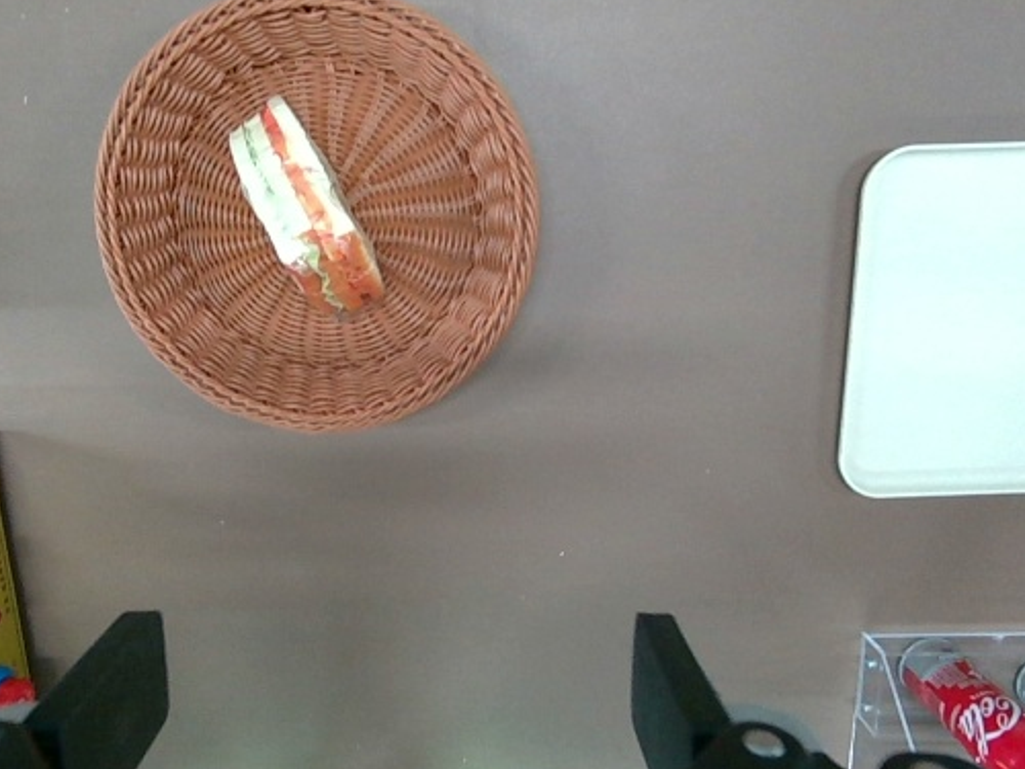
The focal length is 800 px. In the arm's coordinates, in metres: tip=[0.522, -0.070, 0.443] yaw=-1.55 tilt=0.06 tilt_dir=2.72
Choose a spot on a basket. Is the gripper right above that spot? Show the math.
Basket: at (470, 277)
Going straight down, the gripper lands at: (458, 319)
Gap right in the image: about 0.009 m
Gap up in the image: about 0.029 m
Image right, in the arm's axes = (cos(yaw), sin(yaw)) = (cos(-1.55), sin(-1.55)) = (0.021, -1.000)
Image up, in the arm's axes = (-sin(yaw), cos(yaw)) = (1.000, 0.021)
Move = gap right * image right + gap up * image up = 0.009 * (0.021, -1.000) + 0.029 * (1.000, 0.021) = (0.029, -0.008) m
Target = tip + move = (0.522, -0.070) + (0.029, -0.008) = (0.551, -0.078) m
Distance to move = sqrt(0.029^2 + (-0.008)^2) = 0.030 m
Lined up (within 0.02 m)? 0.030 >= 0.02, so no
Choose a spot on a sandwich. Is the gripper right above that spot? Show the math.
Sandwich: at (306, 208)
Going straight down, the gripper lands at: (458, 319)
Gap right in the image: about -0.087 m
Gap up in the image: about 0.080 m
Image right, in the arm's axes = (cos(yaw), sin(yaw)) = (cos(-1.55), sin(-1.55)) = (0.021, -1.000)
Image up, in the arm's axes = (-sin(yaw), cos(yaw)) = (1.000, 0.021)
Move = gap right * image right + gap up * image up = -0.087 * (0.021, -1.000) + 0.080 * (1.000, 0.021) = (0.078, 0.089) m
Target = tip + move = (0.522, -0.070) + (0.078, 0.089) = (0.600, 0.019) m
Distance to move = sqrt(0.078^2 + 0.089^2) = 0.118 m
Lined up (within 0.02 m)? 0.118 >= 0.02, so no
